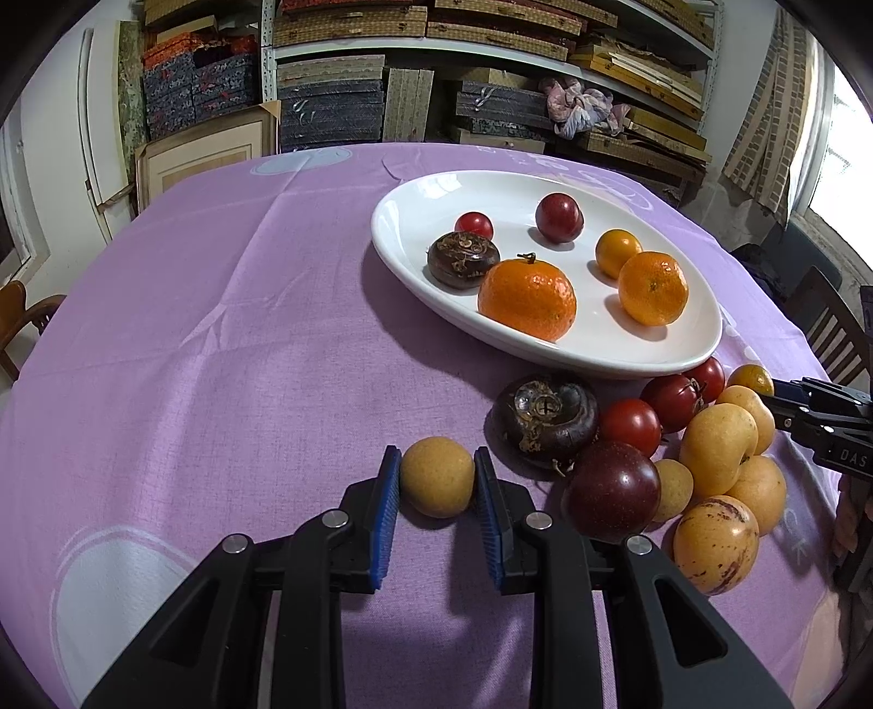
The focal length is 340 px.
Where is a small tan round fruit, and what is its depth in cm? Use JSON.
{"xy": [436, 476], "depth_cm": 10.4}
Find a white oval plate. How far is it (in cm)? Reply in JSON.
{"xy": [545, 349], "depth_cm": 12.9}
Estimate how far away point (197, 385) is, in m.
0.144
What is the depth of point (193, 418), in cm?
13.2
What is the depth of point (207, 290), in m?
0.194
